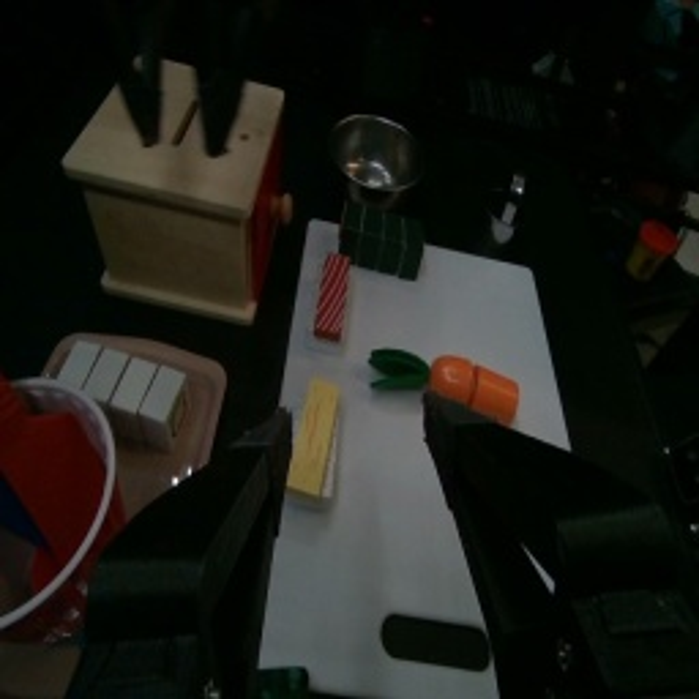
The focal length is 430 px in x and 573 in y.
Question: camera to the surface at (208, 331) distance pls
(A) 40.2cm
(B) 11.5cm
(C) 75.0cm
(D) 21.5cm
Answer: A

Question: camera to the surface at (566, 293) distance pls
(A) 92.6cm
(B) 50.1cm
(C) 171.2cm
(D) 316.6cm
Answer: B

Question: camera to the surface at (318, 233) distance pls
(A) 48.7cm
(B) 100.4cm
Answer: A

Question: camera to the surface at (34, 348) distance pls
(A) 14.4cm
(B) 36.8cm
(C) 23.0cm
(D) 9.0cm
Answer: B

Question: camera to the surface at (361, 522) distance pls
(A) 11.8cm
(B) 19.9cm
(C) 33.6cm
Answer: C

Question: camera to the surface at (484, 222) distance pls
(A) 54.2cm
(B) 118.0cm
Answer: A

